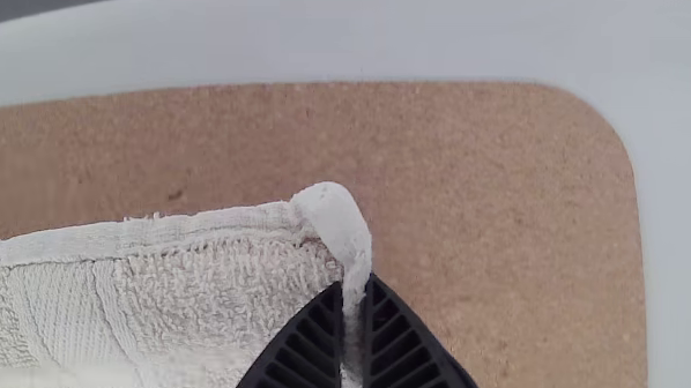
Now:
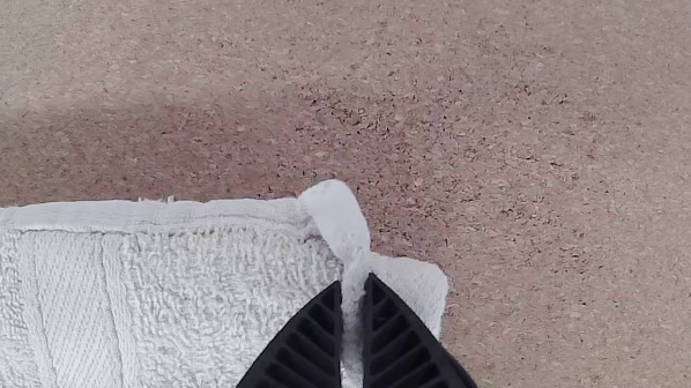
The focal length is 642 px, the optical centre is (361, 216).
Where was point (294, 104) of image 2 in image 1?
hidden
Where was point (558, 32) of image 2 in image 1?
[475, 284]
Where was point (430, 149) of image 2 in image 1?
out of view
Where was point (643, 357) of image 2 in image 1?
out of view
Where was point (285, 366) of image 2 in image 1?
on the gripper
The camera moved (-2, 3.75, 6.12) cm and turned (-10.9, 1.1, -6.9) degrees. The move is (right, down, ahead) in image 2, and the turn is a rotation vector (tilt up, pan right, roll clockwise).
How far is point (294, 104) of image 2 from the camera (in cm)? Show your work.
Same point in image 1: hidden, so can't triangulate
Depth by eye ≈ 16.1 cm
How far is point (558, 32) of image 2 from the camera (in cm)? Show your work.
Same point in image 1: (475, 284)
Lens distortion: too large to triangulate
Depth by eye ≈ 16.5 cm
